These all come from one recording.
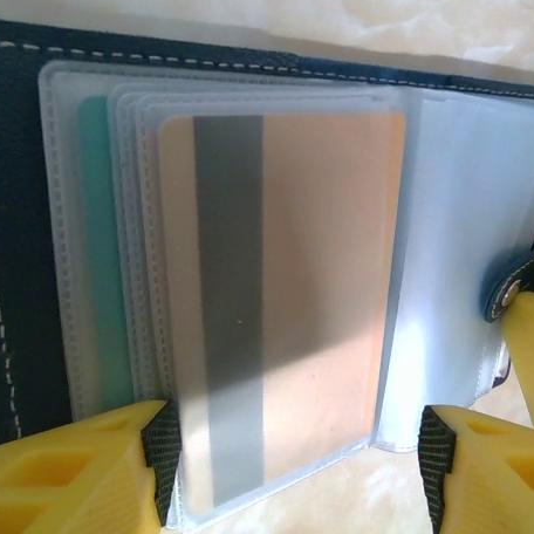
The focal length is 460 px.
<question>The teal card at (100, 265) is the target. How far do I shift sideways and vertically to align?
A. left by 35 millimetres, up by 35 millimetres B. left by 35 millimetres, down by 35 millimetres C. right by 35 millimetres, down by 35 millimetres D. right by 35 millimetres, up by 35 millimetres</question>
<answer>A.</answer>
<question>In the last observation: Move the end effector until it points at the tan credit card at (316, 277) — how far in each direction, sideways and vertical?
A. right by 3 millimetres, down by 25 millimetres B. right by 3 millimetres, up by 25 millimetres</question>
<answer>B.</answer>
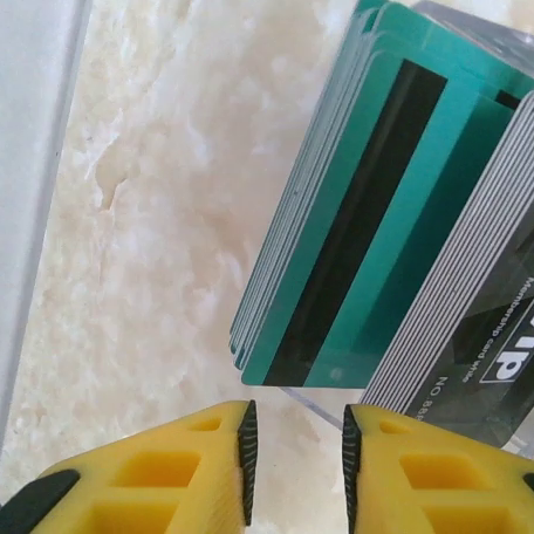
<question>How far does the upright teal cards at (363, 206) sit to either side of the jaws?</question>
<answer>Right by 14 millimetres.</answer>
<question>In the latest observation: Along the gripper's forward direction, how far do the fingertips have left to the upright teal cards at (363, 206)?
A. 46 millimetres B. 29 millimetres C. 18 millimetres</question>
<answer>B.</answer>
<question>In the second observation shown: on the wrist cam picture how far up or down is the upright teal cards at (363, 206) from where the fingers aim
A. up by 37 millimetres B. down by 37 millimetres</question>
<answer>A.</answer>
